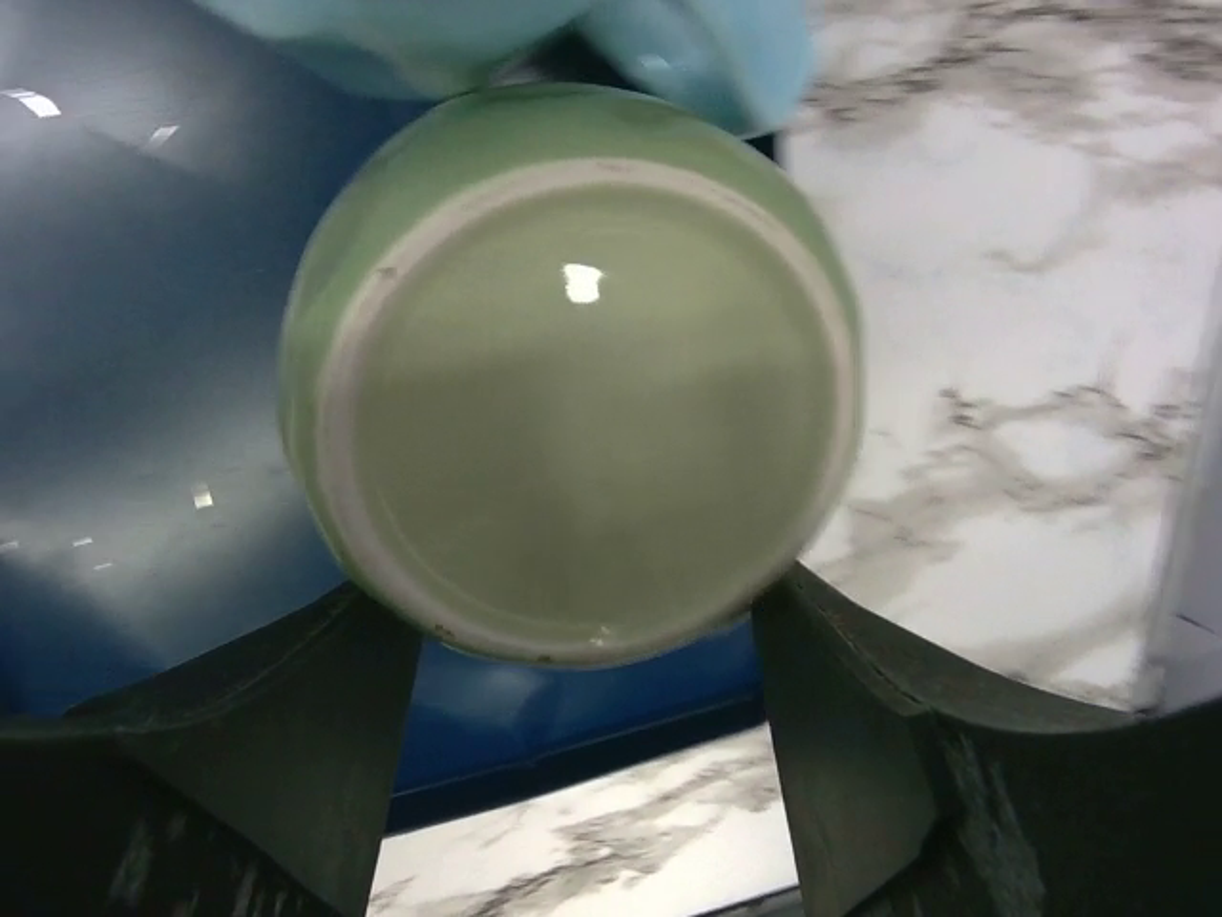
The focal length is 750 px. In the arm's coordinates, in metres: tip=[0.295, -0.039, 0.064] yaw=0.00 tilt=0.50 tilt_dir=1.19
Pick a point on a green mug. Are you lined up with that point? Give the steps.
Green mug: pixel (569, 344)
Going straight down, the gripper lands at: (585, 561)
Offset right in the picture ≈ -0.006 m
Offset up in the picture ≈ 0.053 m
Picture right, in the arm's axes = (cos(yaw), sin(yaw)) = (cos(0.00), sin(0.00)) = (1.000, 0.000)
Picture up, in the arm's axes = (-sin(yaw), cos(yaw)) = (0.000, 1.000)
Move = offset right * picture right + offset up * picture up = -0.006 * (1.000, 0.000) + 0.053 * (0.000, 1.000) = (-0.006, 0.053) m
Target = tip + move = (0.295, -0.039) + (-0.006, 0.053) = (0.289, 0.014) m
Distance to move = sqrt((-0.006)^2 + 0.053^2) = 0.053 m
Lined up (within 0.02 m)? 0.053 >= 0.02, so no
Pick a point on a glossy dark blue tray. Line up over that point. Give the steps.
Glossy dark blue tray: pixel (176, 161)
Going straight down, the gripper lands at: (585, 561)
Offset right in the picture ≈ -0.073 m
Offset up in the picture ≈ 0.074 m
Picture right, in the arm's axes = (cos(yaw), sin(yaw)) = (cos(0.00), sin(0.00)) = (1.000, 0.000)
Picture up, in the arm's axes = (-sin(yaw), cos(yaw)) = (0.000, 1.000)
Move = offset right * picture right + offset up * picture up = -0.073 * (1.000, 0.000) + 0.074 * (0.000, 1.000) = (-0.073, 0.074) m
Target = tip + move = (0.295, -0.039) + (-0.073, 0.074) = (0.222, 0.035) m
Distance to move = sqrt((-0.073)^2 + 0.074^2) = 0.104 m
Lined up already (within 0.02 m)? 0.104 >= 0.02, so no
